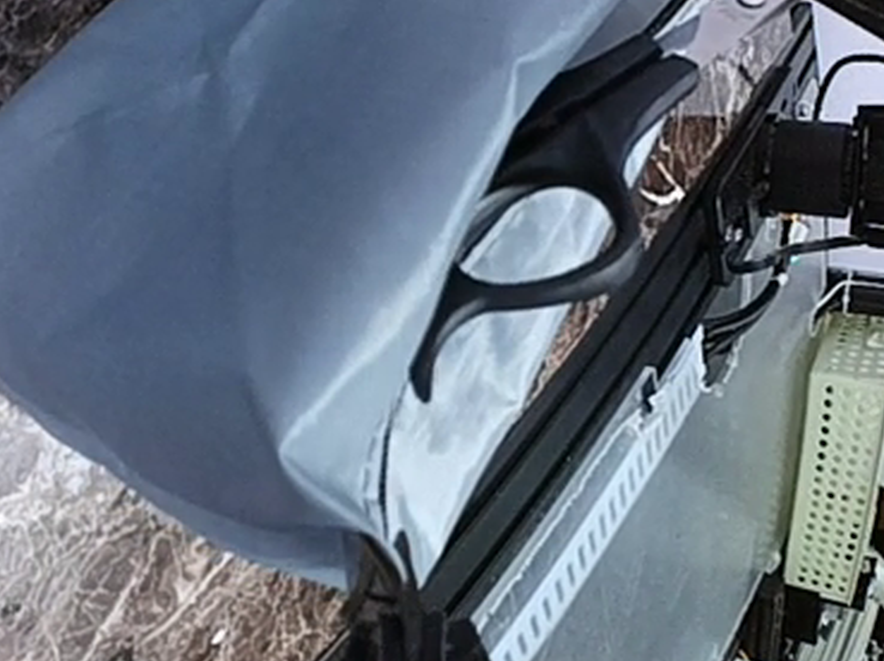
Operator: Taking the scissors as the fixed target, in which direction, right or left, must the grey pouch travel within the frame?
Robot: right
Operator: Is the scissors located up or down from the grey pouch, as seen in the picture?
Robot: up
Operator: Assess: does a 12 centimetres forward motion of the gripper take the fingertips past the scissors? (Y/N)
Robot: Y
